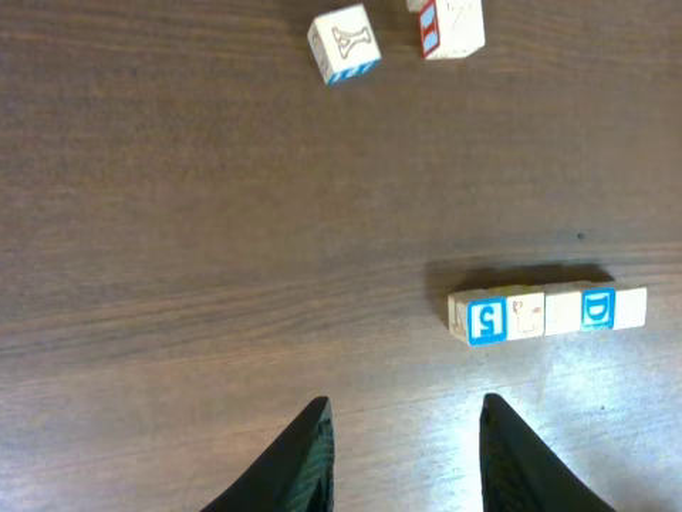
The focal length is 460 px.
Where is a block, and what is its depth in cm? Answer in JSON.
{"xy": [455, 33], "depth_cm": 27.8}
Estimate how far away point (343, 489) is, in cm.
32.1
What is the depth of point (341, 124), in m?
0.29
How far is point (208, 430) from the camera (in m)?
0.29
